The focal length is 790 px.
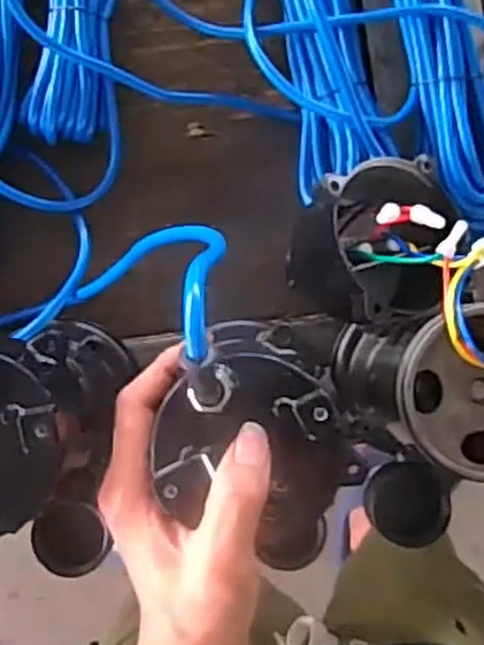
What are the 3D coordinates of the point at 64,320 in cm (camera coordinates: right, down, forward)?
(-12.4, -0.2, 54.5)

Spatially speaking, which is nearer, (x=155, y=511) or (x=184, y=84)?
(x=155, y=511)

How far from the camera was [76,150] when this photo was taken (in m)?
0.563

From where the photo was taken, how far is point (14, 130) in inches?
21.95

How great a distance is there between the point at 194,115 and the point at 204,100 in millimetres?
13

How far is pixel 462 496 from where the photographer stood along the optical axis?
1.448m

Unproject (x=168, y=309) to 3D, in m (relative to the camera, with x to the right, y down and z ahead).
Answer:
(-0.055, -0.010, 0.579)

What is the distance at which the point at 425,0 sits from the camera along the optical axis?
1.770 feet

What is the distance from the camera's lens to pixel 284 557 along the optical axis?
53.3 centimetres

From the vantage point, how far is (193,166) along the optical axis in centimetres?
59.2

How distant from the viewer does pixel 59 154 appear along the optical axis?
0.562m

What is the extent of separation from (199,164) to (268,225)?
0.070 metres

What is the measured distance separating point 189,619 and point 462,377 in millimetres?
188

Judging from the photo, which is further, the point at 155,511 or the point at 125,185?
the point at 125,185

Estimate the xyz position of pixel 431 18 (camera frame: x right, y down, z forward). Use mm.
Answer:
(130, -209, 538)

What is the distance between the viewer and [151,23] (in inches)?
23.40

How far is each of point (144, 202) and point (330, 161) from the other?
0.471 feet

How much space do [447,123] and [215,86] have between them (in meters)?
0.175

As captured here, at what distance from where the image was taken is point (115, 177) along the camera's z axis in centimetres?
57.9

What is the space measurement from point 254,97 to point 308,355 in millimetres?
200
